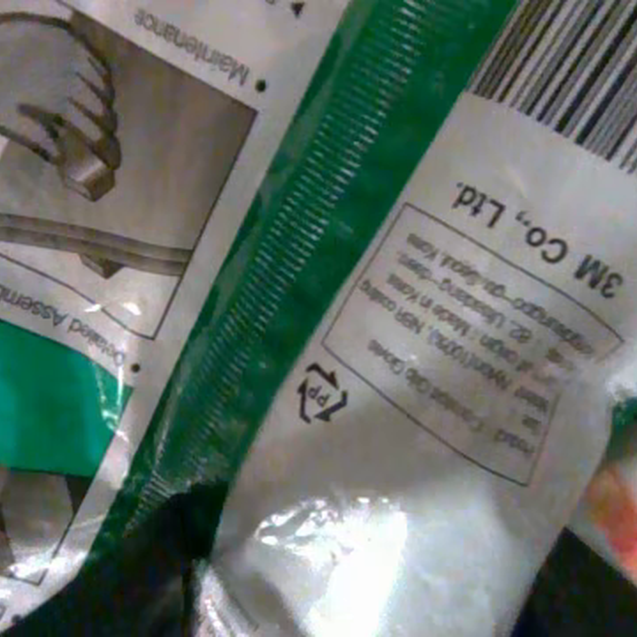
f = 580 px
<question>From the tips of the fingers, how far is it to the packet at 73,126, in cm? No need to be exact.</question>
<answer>8</answer>
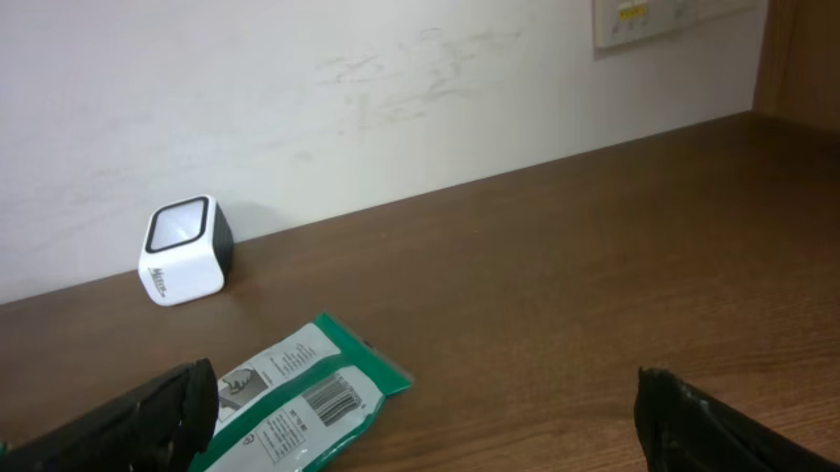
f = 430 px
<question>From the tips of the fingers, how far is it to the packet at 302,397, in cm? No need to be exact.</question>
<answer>25</answer>
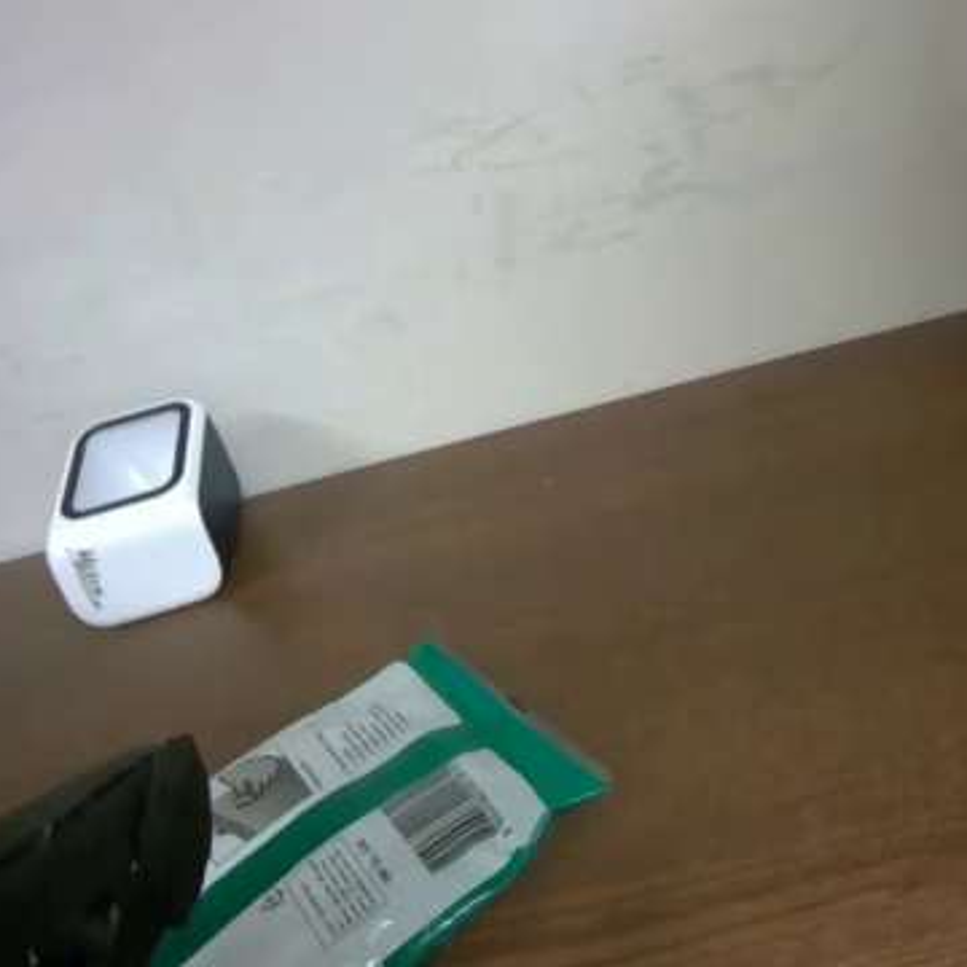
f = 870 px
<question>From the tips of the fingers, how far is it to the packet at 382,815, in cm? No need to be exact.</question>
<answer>25</answer>
